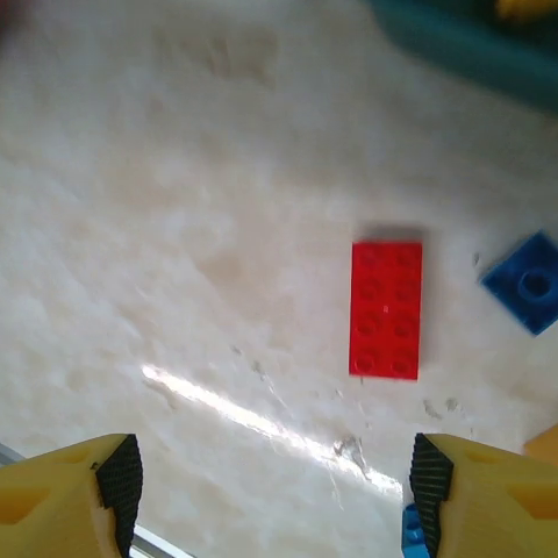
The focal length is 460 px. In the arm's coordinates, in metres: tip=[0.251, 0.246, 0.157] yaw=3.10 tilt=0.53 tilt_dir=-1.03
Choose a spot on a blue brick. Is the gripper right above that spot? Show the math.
Blue brick: pixel (538, 284)
Spot straight below the gripper: (358, 356)
Offset right in the image ≈ 0.076 m
Offset up in the image ≈ 0.033 m
Image right, in the arm's axes = (cos(yaw), sin(yaw)) = (cos(3.10), sin(3.10)) = (-0.999, 0.042)
Image up, in the arm's axes = (-sin(yaw), cos(yaw)) = (-0.042, -0.999)
Move = offset right * image right + offset up * image up = 0.076 * (-0.999, 0.042) + 0.033 * (-0.042, -0.999) = (-0.077, -0.030) m
Target = tip + move = (0.251, 0.246) + (-0.077, -0.030) = (0.174, 0.216) m
Length of the move = sqrt((-0.077)^2 + (-0.030)^2) = 0.083 m
Lined up (within 0.02 m)? 0.083 >= 0.02, so no
